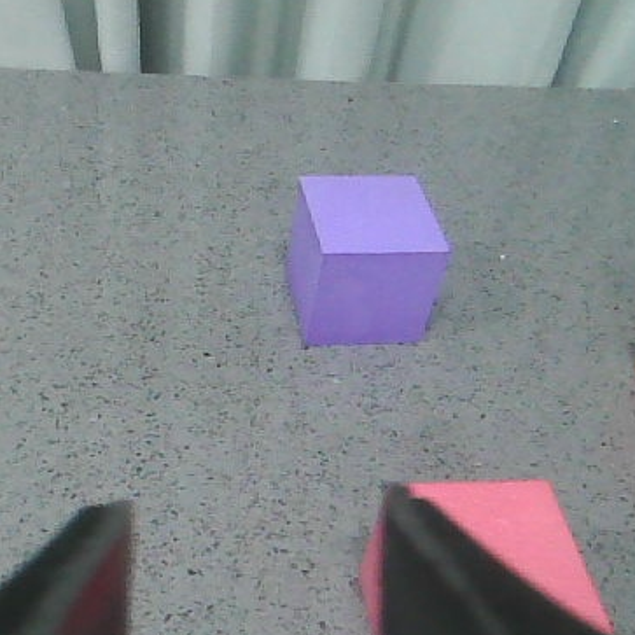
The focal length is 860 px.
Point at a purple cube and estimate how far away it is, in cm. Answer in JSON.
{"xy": [368, 247], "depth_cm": 38.9}
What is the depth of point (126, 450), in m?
0.372
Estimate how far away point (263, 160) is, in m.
0.538
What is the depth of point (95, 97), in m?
0.573
